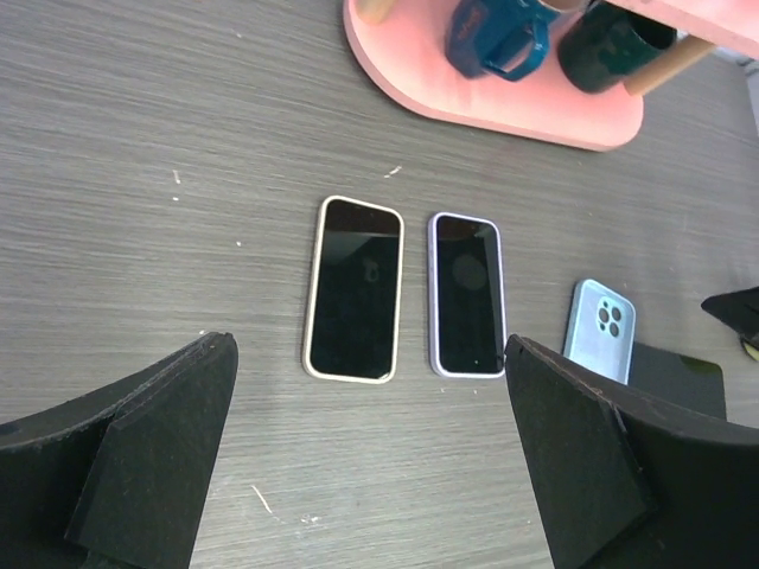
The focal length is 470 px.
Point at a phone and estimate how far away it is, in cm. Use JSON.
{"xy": [354, 299], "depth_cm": 37.5}
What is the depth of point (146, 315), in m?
0.32
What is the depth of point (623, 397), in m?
0.09
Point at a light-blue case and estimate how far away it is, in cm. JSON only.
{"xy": [601, 313], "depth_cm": 50.3}
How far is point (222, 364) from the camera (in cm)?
13.5
